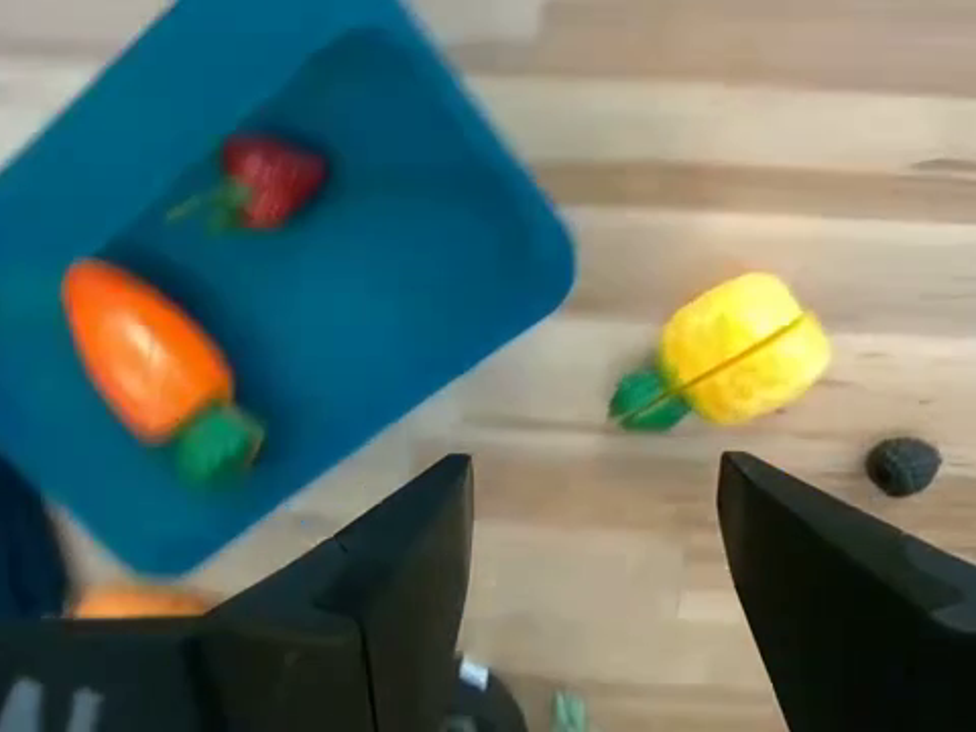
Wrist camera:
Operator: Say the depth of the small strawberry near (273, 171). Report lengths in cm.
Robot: 22.0 centimeters.
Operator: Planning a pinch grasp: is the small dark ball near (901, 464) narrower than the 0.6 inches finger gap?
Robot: No.
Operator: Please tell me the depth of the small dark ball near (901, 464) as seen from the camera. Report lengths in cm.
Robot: 25.3 centimeters.
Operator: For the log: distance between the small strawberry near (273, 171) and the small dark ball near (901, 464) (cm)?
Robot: 25.3 centimeters.
